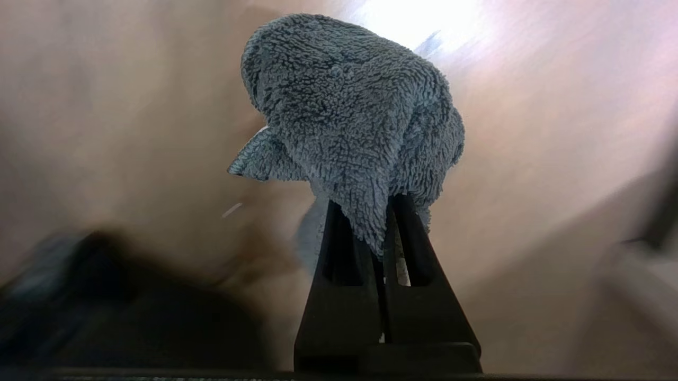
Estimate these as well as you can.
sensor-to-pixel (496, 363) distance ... 661 millimetres
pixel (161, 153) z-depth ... 453 millimetres
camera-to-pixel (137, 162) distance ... 458 millimetres
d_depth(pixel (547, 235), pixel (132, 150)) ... 84 millimetres
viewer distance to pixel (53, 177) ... 461 millimetres
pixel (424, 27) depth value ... 400 millimetres
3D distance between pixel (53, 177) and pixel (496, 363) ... 810 millimetres
